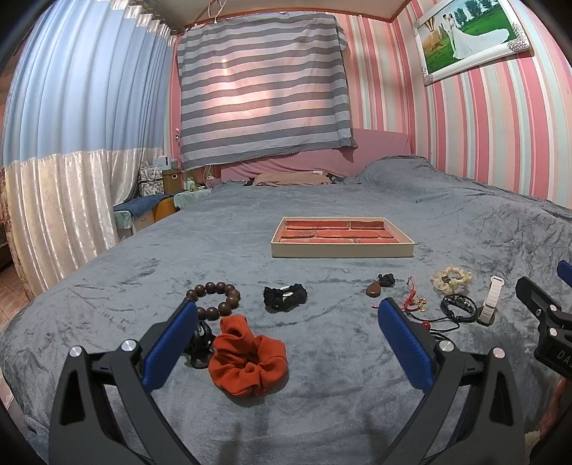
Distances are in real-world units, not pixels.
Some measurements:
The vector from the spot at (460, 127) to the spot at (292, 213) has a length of 5 feet.
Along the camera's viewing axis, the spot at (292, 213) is 3 feet out.
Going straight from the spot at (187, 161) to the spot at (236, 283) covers 7 feet.
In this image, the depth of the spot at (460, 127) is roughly 4 feet.
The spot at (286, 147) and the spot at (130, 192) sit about 5 feet from each other.
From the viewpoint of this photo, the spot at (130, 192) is 6 feet away.
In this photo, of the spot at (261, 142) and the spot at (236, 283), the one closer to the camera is the spot at (236, 283).
